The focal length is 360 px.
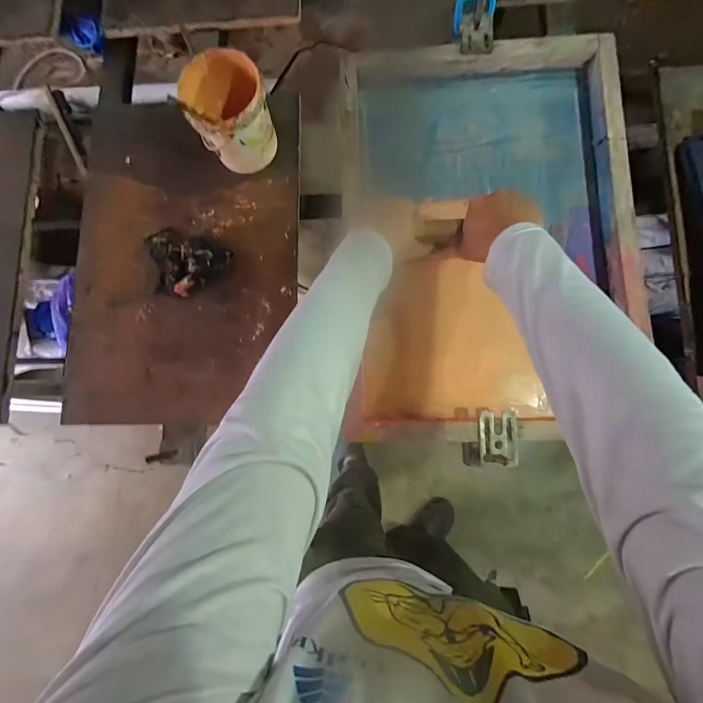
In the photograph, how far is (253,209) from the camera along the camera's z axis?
641mm

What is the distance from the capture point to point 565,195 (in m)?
0.588

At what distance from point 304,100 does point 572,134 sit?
1.155 meters

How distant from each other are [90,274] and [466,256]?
649mm

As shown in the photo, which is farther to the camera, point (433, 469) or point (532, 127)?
point (433, 469)

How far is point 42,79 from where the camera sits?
192.4 cm

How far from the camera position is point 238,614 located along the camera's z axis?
7.34 inches

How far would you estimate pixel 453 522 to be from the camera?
134.2 cm

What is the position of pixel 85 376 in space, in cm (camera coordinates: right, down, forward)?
(-46.1, 4.3, 62.1)

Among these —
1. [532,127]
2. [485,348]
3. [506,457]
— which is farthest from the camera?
[532,127]

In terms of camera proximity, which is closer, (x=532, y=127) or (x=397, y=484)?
(x=532, y=127)

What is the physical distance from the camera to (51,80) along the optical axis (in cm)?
189.6

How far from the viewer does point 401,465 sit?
143.5 cm

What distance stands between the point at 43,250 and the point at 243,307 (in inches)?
50.38

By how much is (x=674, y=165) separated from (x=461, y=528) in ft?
4.000

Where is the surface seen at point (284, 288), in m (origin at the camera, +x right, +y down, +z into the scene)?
(-0.115, -0.107, 0.614)

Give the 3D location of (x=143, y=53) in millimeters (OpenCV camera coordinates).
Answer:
(-1056, -1515, 1819)

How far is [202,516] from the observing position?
0.709 ft

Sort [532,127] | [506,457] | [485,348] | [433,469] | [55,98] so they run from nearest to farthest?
[506,457] → [485,348] → [532,127] → [433,469] → [55,98]

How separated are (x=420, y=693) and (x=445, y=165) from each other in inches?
26.60

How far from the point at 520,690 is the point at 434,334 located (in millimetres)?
436

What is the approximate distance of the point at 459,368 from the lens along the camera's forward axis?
569 millimetres

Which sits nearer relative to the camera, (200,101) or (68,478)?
(200,101)
